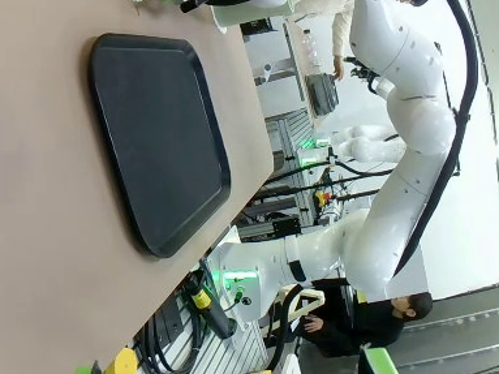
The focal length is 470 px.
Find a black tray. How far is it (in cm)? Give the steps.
Position in the image: (147, 85)
Opposite edges: (133, 35), (190, 235)
Apparent span = sqrt((190 - 133)^2 + (235 - 35)^2) = 208 px
Physical span ≈ 26.9 cm
Distance = focal length * physical span / apparent span = 470 * 26.9 / 208 = 60.8 cm
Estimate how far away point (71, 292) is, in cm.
37.2
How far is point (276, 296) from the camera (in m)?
1.10
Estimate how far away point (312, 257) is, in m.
0.96
